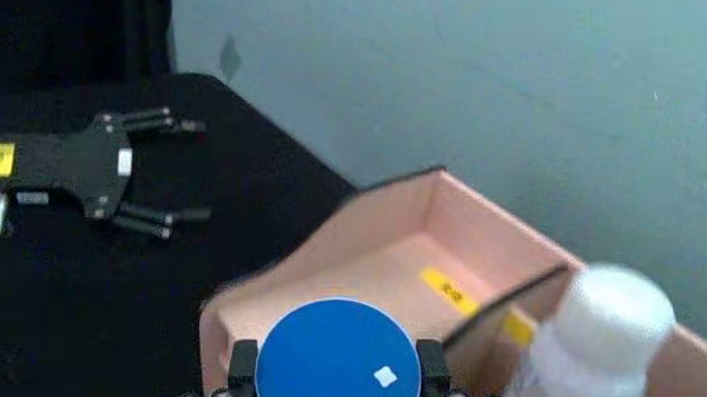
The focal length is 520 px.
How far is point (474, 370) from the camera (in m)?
0.291
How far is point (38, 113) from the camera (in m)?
0.692
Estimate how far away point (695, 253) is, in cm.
32.7
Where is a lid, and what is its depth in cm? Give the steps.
Pixel: (339, 375)
Edges: (256, 377), (420, 377)
Size in the image = 420 − 256 = 164 px
Physical size ≈ 4.7 cm
Distance = focal length × physical size ÷ size in the image = 520 × 4.7 ÷ 164 = 14.9 cm
